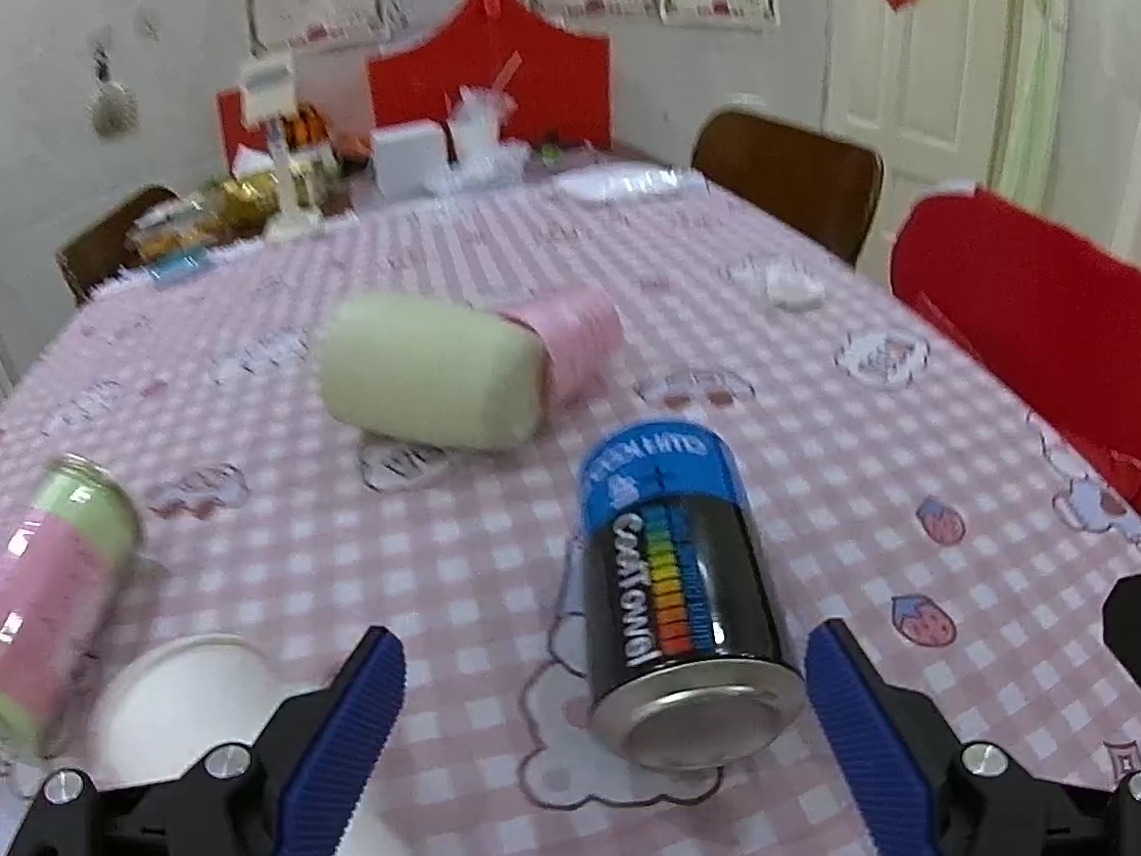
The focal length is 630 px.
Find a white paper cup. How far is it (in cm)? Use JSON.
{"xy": [196, 694], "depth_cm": 13.8}
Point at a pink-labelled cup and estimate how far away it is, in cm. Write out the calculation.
Position in the image: (576, 325)
Edge pixels: (549, 295), (592, 378)
Size in the image = sqrt((592 - 549)^2 + (378 - 295)^2) = 93 px
Real size ≈ 5.0 cm
Depth = focal length * real size / size in the image = 630 * 5.0 / 93 = 33.9 cm
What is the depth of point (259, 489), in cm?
30.2
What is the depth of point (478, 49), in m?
0.831
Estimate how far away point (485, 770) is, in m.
0.190
